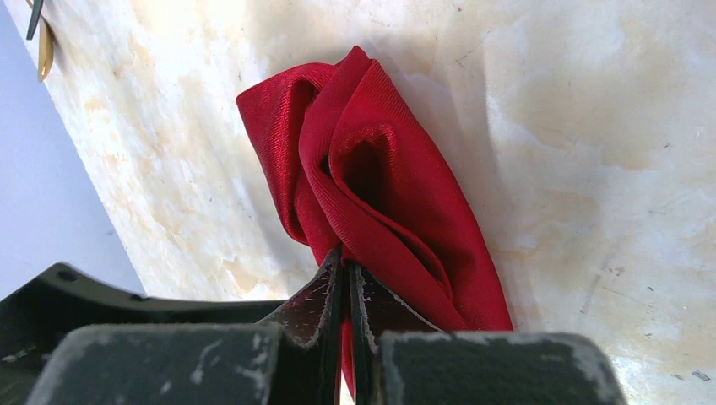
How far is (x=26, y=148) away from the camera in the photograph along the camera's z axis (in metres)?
0.44

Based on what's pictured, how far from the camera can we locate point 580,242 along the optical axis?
9.6 cm

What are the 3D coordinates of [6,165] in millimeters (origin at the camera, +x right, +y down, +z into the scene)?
(-418, -47, 429)

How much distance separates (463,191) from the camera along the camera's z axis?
0.370 ft

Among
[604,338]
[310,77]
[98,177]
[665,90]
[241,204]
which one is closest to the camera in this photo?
[665,90]

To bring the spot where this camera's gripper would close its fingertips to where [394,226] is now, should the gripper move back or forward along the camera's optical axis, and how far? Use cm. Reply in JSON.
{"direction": "back", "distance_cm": 3.1}

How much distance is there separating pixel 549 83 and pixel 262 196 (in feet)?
0.48

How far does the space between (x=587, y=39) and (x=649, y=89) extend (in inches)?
0.64

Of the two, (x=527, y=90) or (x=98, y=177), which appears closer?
(x=527, y=90)

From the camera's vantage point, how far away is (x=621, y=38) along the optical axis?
0.242ft

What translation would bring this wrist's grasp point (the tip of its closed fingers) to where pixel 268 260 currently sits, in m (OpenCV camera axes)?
(-0.050, 0.013, 0.070)

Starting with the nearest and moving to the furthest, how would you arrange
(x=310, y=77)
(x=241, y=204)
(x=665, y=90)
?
(x=665, y=90) → (x=310, y=77) → (x=241, y=204)

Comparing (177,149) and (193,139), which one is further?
(177,149)

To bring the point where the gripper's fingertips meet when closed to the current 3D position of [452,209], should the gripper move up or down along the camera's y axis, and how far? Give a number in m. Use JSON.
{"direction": "up", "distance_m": 0.019}

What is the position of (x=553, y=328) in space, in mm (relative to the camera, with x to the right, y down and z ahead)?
(60, 38, 111)

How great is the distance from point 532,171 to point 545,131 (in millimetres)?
11

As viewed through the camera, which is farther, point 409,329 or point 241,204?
point 241,204

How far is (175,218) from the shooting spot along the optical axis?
301mm

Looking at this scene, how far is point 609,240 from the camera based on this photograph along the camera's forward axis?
0.09m

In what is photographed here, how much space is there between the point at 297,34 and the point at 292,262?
4.62 inches

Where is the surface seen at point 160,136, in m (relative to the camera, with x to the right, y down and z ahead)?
(-0.137, -0.048, 0.252)

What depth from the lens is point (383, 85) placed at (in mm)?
112

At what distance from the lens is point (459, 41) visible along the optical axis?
96 mm

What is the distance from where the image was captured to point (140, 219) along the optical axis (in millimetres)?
374

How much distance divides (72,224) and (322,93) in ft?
1.72

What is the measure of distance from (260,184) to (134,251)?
0.35m

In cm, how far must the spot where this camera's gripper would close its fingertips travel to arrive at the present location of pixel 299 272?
6.2
